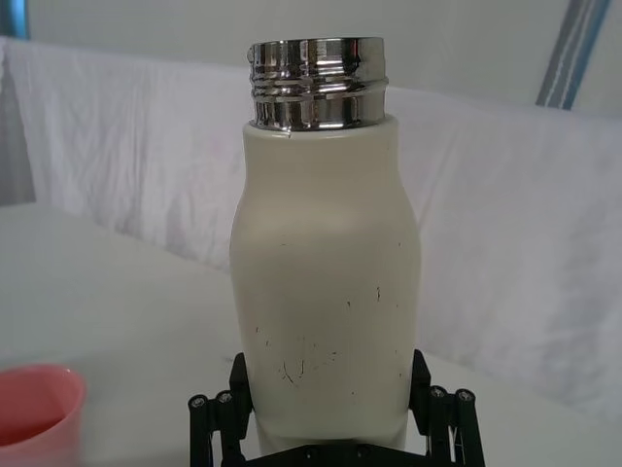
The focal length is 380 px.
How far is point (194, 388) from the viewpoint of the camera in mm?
366

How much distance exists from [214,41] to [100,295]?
628 mm

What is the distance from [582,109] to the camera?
582mm

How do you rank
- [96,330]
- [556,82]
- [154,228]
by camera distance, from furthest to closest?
[154,228] → [556,82] → [96,330]

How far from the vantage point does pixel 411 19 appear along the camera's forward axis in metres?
0.67

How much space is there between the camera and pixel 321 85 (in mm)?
104

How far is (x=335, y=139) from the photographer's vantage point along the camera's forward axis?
4.17 inches

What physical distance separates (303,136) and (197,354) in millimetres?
367

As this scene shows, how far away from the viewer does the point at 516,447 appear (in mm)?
360

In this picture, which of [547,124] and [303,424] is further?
[547,124]

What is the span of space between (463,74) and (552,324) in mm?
437

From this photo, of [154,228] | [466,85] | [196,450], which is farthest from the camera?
[154,228]

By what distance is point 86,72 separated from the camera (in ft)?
2.36

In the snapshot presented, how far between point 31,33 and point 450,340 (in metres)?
1.40

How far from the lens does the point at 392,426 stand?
149 mm

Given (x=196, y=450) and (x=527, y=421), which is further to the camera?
(x=527, y=421)

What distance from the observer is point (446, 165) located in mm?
481

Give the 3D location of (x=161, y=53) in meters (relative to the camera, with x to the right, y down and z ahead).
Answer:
(-0.369, -0.453, 0.921)

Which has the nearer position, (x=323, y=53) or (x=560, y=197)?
(x=323, y=53)

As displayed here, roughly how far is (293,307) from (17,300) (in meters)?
0.49

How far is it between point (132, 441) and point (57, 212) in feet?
1.97

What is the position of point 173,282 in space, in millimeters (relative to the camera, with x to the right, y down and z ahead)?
(-204, 62, 556)

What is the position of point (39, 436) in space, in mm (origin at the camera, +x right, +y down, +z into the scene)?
(-146, 105, 202)
